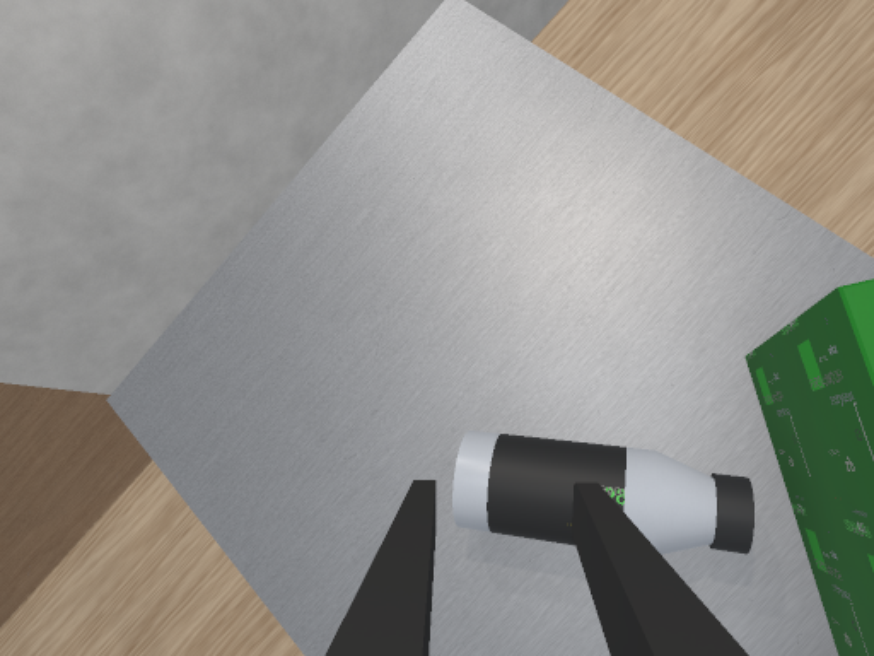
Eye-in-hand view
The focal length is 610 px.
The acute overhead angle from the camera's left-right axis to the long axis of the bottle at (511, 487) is 6°.
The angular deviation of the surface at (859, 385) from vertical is 0°.
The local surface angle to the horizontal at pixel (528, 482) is 8°.
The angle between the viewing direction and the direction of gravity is 20°.
